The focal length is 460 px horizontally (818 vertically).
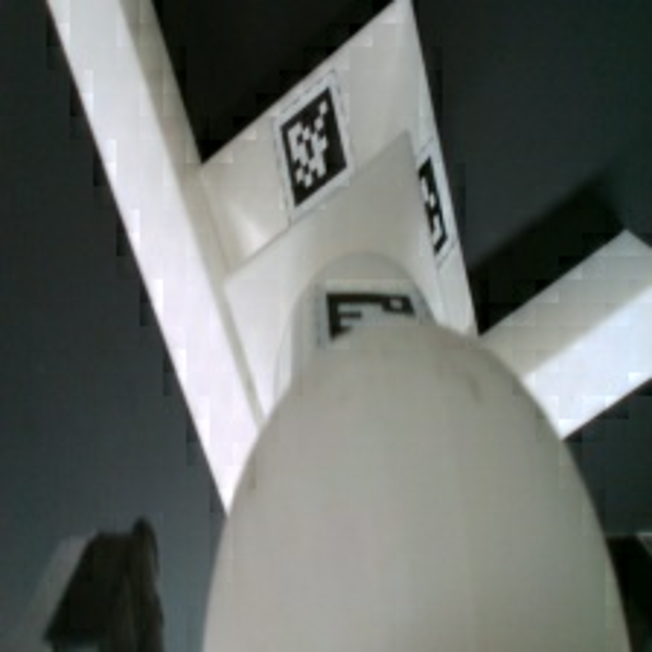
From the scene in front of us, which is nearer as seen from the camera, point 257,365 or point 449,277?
point 257,365

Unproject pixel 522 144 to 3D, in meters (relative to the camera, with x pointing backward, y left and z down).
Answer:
(-0.181, -0.075, -0.039)

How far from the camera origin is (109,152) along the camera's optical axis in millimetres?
146

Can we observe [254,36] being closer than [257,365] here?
No

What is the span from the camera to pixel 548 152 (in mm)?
182

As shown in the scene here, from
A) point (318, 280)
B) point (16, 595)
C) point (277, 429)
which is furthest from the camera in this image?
point (16, 595)

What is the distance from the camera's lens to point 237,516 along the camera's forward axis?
0.061 metres

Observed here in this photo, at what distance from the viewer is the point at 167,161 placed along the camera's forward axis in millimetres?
149

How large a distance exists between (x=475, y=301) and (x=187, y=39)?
128mm

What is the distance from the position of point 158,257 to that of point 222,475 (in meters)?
0.050

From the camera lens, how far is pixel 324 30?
0.560 ft

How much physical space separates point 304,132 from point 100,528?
141 mm

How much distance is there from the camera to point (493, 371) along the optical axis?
0.060 m

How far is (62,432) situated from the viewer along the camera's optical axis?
201 mm

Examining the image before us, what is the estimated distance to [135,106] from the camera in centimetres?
14.5

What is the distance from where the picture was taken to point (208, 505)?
210 millimetres

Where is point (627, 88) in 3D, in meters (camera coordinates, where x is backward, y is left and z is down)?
(-0.178, -0.115, -0.050)

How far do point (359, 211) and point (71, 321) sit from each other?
5.31 inches

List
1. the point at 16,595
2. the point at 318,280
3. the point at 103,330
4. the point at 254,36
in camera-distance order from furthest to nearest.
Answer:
the point at 16,595
the point at 103,330
the point at 254,36
the point at 318,280

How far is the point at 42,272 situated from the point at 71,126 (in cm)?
3.7

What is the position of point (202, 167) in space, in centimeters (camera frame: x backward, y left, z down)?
(-17.3, 4.8, -3.3)

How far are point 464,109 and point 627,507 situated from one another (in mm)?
135

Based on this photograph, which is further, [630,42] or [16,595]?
[16,595]
